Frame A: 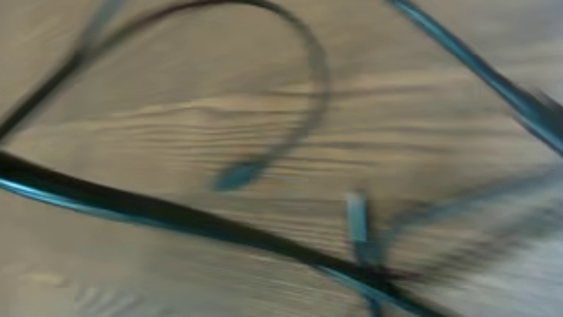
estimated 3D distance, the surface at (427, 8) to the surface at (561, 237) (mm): 131
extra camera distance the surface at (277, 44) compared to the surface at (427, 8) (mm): 70
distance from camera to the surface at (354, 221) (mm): 359
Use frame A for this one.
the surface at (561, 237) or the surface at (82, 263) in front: surface at (561, 237)
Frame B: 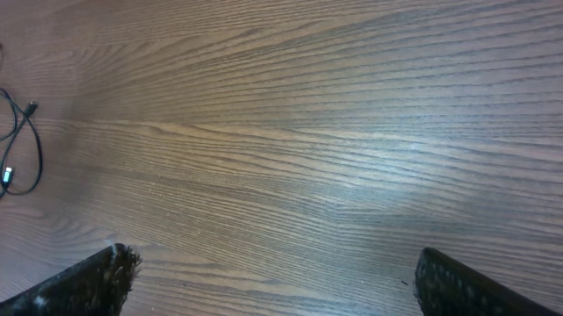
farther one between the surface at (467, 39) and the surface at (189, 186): surface at (189, 186)
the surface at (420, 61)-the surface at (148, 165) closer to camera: surface at (420, 61)
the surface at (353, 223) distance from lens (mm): 275
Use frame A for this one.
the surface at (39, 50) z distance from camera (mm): 632
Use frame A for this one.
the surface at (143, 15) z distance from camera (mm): 498
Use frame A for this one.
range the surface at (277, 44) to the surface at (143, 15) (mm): 161
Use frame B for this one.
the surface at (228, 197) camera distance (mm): 335
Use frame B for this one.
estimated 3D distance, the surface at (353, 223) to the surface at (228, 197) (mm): 146
